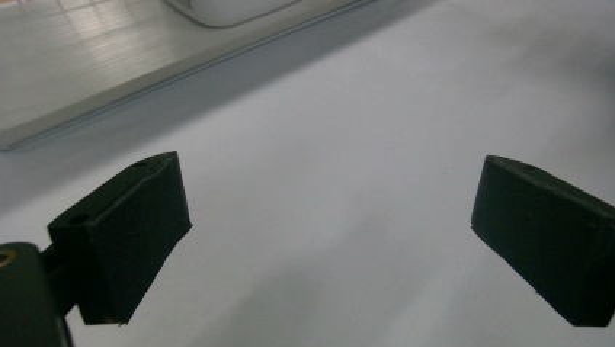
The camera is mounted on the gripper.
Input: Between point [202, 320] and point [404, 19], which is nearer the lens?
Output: point [202, 320]
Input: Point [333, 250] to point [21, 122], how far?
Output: It's about 18.8 centimeters.
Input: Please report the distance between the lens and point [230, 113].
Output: About 21.1 centimeters.
